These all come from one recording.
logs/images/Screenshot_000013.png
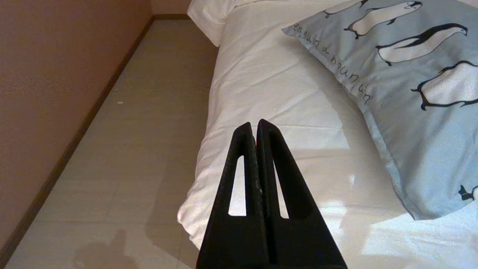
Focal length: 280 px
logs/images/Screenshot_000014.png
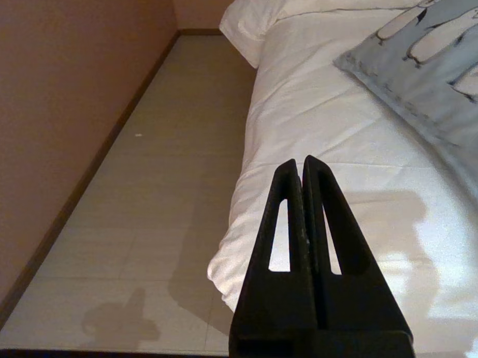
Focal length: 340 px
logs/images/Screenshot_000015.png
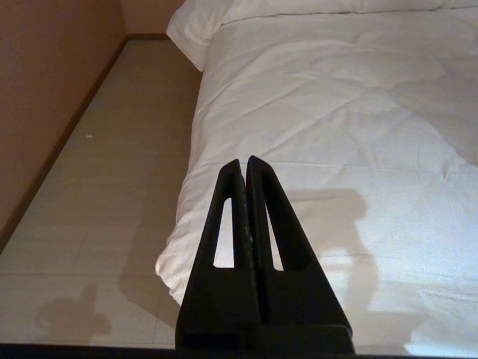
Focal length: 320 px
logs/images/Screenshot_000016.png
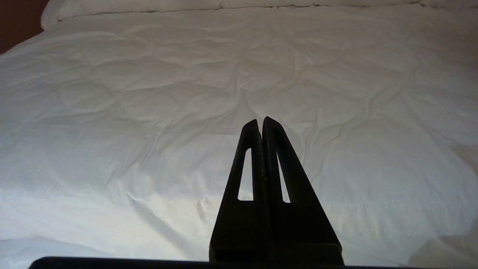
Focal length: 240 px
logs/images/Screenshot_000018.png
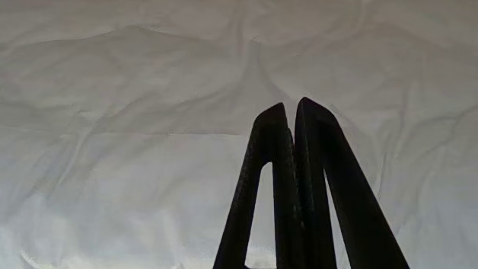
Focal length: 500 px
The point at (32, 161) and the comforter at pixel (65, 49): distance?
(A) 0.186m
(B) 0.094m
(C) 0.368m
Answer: (A) 0.186m
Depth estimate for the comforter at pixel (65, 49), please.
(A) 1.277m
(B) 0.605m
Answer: (B) 0.605m
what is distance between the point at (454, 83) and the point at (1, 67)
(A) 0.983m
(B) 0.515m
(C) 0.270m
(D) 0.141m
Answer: (B) 0.515m
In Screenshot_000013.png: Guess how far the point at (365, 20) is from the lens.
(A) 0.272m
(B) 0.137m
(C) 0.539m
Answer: (C) 0.539m
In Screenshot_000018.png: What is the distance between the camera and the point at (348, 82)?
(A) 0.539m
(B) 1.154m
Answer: (A) 0.539m
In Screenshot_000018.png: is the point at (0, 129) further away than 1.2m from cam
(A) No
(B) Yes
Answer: (A) No
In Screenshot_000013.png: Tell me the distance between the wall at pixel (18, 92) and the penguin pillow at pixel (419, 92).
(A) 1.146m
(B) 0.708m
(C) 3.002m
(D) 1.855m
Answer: (A) 1.146m
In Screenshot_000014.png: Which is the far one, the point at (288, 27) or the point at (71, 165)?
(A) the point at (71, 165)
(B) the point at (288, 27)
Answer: (A) the point at (71, 165)
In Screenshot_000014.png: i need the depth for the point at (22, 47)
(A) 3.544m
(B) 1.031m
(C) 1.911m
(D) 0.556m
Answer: (B) 1.031m
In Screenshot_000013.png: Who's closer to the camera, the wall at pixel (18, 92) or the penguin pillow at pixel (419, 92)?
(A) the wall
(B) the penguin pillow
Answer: (B) the penguin pillow
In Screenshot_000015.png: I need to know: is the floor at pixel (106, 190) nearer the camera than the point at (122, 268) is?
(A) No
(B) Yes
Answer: (A) No
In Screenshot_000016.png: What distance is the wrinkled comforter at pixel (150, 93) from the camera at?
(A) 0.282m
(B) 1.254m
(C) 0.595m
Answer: (C) 0.595m
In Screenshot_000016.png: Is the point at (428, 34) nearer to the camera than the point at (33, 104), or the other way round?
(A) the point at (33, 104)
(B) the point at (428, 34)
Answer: (A) the point at (33, 104)
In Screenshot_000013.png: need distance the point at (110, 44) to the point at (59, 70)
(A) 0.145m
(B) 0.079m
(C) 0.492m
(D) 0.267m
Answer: (C) 0.492m
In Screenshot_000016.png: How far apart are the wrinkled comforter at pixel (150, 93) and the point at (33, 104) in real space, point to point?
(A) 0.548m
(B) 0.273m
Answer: (B) 0.273m
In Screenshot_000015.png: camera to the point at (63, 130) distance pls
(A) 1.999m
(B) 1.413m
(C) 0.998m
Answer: (B) 1.413m
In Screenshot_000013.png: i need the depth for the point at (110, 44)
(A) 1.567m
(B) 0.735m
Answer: (A) 1.567m
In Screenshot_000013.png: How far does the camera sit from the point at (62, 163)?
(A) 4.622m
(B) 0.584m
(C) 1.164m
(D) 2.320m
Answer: (C) 1.164m
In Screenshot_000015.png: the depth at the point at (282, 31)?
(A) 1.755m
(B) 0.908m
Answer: (B) 0.908m
